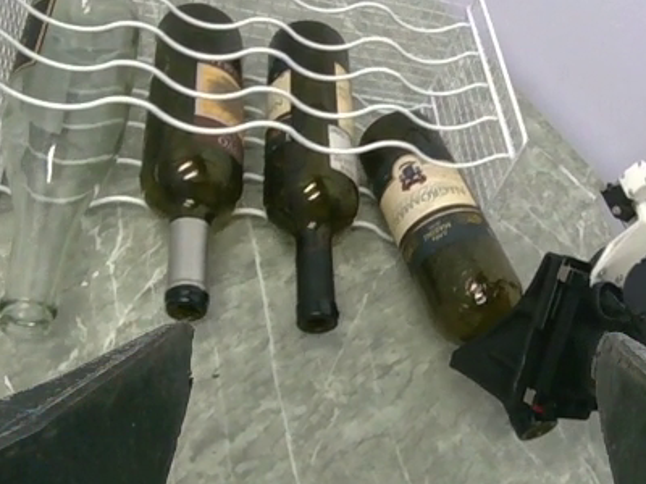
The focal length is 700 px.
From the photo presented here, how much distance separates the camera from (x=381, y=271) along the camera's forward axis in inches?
23.24

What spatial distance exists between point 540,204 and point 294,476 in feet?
1.264

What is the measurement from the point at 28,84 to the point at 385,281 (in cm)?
29.6

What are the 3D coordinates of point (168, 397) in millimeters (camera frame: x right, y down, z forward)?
(-29, 31, 141)

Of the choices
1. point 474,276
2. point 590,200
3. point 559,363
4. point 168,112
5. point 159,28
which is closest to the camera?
point 559,363

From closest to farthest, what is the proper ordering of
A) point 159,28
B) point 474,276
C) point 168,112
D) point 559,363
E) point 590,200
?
point 559,363, point 474,276, point 168,112, point 159,28, point 590,200

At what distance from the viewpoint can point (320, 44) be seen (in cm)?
61.3

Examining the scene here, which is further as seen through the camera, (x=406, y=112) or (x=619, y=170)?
(x=619, y=170)

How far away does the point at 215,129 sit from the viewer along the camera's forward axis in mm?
522

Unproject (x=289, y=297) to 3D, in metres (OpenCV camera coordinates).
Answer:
(-0.024, 0.044, 0.552)

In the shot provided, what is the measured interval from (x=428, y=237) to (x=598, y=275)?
14.1 cm

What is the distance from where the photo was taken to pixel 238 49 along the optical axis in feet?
1.981

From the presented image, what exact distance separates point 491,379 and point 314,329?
0.130 meters

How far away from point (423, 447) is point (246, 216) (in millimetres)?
236

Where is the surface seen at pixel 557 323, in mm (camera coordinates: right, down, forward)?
(144, 50, 411)

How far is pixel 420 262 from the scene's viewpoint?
518 mm

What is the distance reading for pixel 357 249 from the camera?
599 millimetres

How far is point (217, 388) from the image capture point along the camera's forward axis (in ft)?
1.616

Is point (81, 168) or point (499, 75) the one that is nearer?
point (81, 168)

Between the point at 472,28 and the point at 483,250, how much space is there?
0.232 metres

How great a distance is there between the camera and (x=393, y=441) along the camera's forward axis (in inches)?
19.53

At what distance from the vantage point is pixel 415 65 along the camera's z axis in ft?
2.335

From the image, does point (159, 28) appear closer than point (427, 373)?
No
